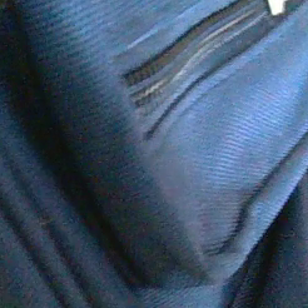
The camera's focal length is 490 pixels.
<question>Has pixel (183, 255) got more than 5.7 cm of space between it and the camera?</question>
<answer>Yes.</answer>
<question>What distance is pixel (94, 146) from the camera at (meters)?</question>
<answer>Approx. 0.091 m.</answer>
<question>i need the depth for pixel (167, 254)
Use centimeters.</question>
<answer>Approx. 9.9 cm.</answer>
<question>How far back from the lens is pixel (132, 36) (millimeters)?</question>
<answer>Approx. 101 mm.</answer>
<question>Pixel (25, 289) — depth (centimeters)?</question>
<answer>Approx. 7.5 cm.</answer>
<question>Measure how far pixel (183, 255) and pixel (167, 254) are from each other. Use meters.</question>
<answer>Approx. 0.004 m.</answer>
